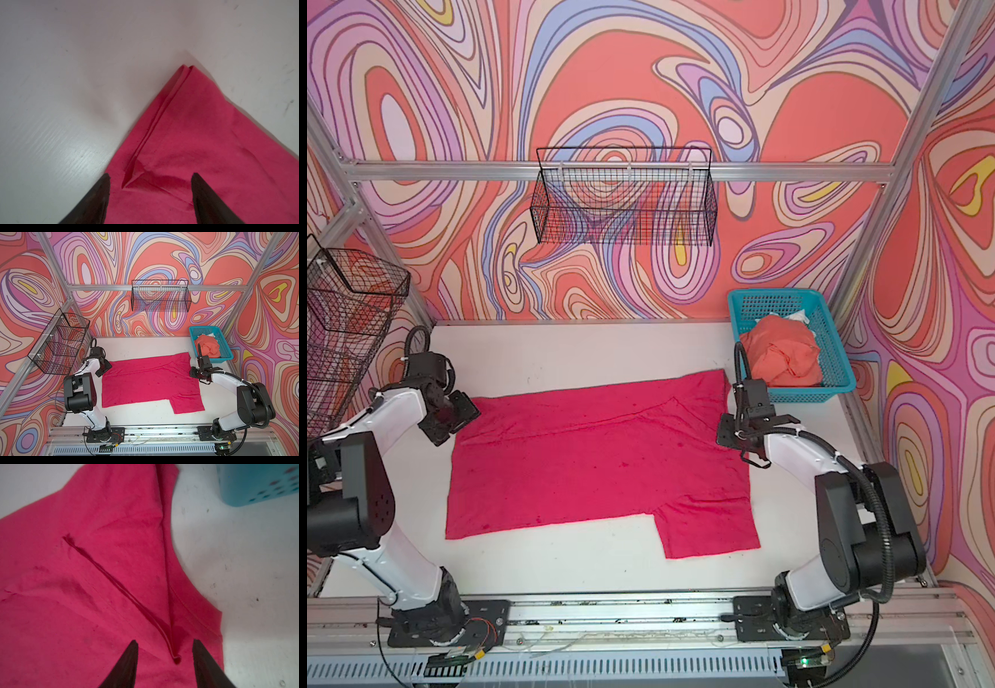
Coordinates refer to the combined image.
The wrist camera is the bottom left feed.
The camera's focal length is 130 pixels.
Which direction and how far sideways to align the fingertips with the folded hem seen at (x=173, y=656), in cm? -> right by 1.1 centimeters
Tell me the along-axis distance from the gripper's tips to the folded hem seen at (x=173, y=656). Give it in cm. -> 2.1 centimeters
